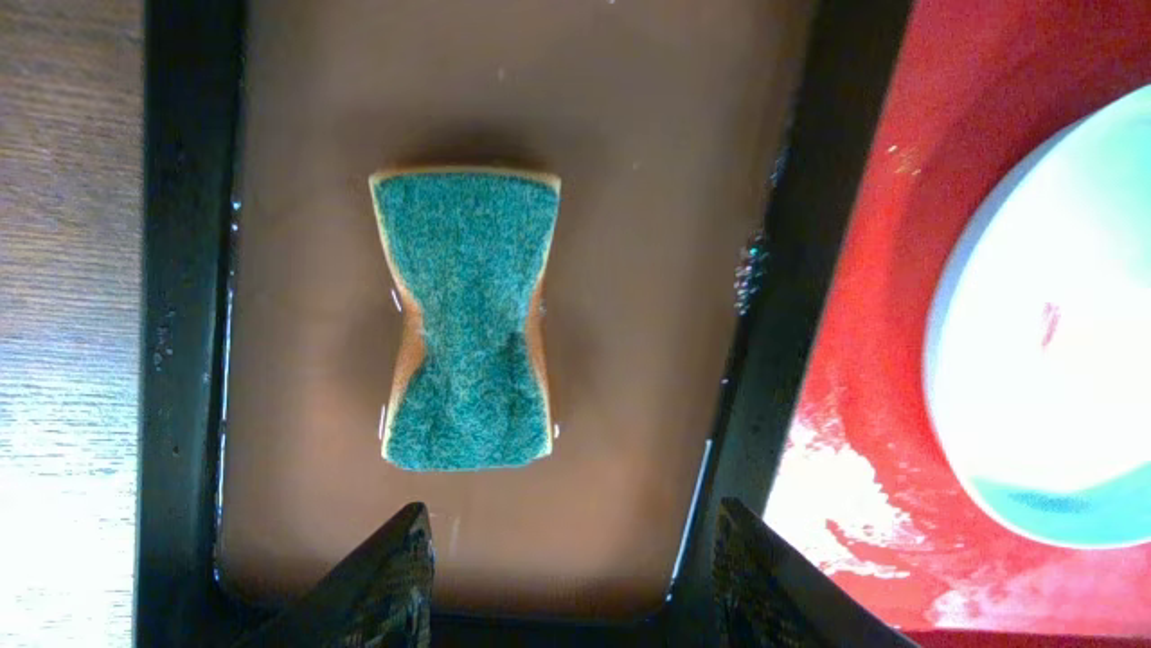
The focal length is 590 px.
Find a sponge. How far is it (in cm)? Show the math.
Location: (464, 319)
Opposite edges: (464, 166), (464, 470)
Size in pixels = 470 − 166 = 304 px
Actual size ≈ 9.0 cm
Distance = focal length × actual size ÷ size in pixels = 590 × 9.0 ÷ 304 = 17.5 cm
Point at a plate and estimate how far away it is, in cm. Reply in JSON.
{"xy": [1061, 362], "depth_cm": 23.8}
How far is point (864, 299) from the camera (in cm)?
21.8
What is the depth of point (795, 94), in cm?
19.2
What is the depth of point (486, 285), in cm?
16.9
